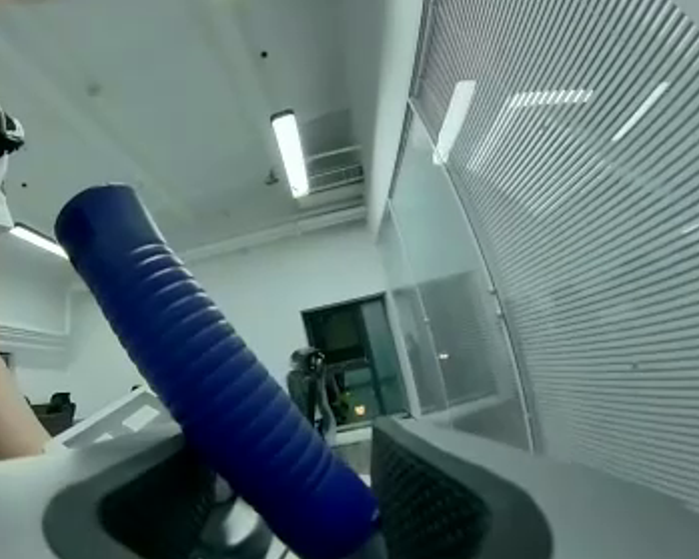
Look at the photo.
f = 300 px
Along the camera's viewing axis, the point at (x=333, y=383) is 165.4 inches out.
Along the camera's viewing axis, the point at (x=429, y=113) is 61.4 inches out.
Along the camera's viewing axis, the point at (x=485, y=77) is 39.6 inches out.
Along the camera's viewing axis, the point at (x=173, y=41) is 71.4 inches out.
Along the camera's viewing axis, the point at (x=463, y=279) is 69.0 inches out.
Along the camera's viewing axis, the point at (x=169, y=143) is 109.1 inches out.
